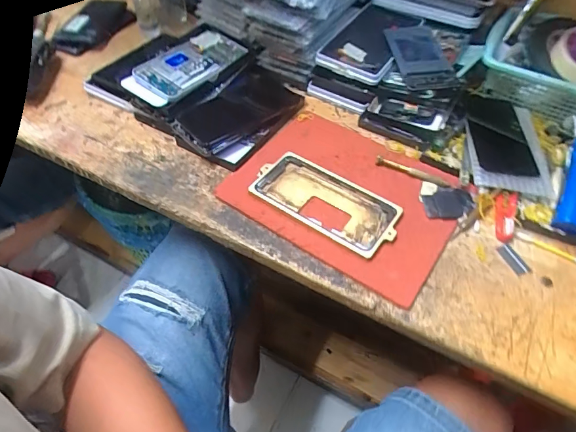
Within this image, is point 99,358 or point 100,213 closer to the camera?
point 99,358

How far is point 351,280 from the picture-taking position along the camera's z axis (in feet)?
1.365

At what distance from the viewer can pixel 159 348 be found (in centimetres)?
47.8

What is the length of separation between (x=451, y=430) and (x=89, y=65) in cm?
67.3

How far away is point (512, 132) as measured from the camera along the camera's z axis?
59.2 centimetres

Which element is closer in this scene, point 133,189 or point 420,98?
point 133,189

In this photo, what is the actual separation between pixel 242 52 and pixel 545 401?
52.8 centimetres

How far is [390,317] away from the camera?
1.308 feet

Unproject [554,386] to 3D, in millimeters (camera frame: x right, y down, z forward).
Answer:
(231, 147, 356)

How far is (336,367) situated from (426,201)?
560 mm

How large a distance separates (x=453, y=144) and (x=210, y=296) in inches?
14.82

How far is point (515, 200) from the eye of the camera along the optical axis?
18.66 inches

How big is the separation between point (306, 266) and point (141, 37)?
1.581ft

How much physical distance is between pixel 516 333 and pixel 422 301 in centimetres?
8.8

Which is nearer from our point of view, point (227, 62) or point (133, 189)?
point (133, 189)

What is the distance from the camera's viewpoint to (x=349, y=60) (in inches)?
22.51

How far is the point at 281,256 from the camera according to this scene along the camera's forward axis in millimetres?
434

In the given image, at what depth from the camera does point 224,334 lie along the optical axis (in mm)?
544

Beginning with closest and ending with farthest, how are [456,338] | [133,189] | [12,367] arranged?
[12,367] < [456,338] < [133,189]

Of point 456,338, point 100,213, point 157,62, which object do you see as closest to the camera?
point 456,338

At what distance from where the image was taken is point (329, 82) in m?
0.577

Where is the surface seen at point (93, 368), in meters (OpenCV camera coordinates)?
(-0.166, 0.130, 0.351)

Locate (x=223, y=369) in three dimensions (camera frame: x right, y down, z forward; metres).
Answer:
(-0.085, 0.202, 0.541)
